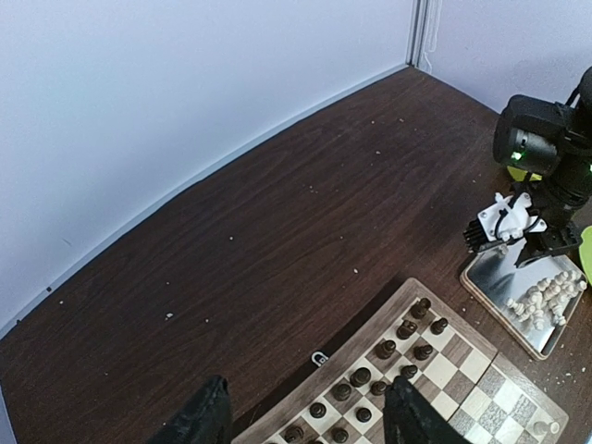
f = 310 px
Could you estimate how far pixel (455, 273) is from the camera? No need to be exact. Around 0.38 m
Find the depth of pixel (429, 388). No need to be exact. Around 0.28 m
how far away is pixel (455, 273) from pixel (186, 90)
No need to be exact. Around 0.46 m
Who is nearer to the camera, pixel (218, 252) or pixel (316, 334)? Pixel (316, 334)
